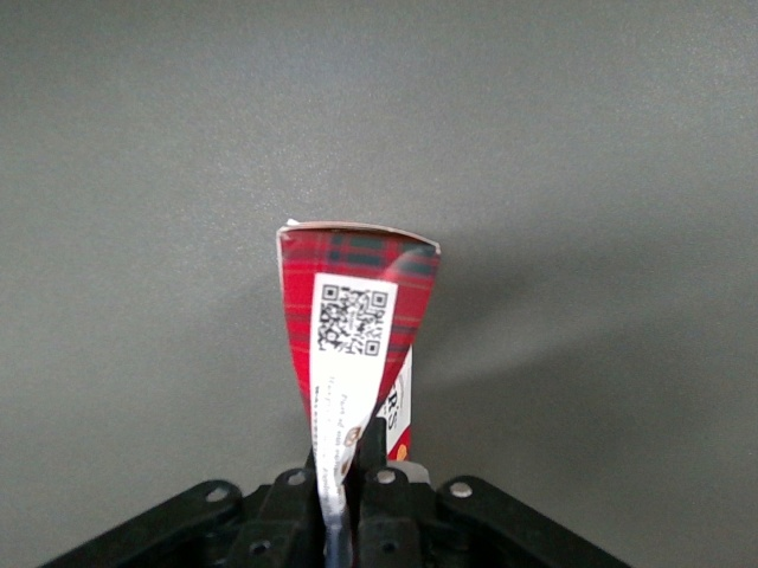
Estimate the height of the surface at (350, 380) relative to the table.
9.9 cm

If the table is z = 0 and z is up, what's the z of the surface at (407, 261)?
9.4 cm

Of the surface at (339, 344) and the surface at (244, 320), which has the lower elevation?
the surface at (244, 320)

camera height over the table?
20.8 cm

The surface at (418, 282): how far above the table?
9.2 cm

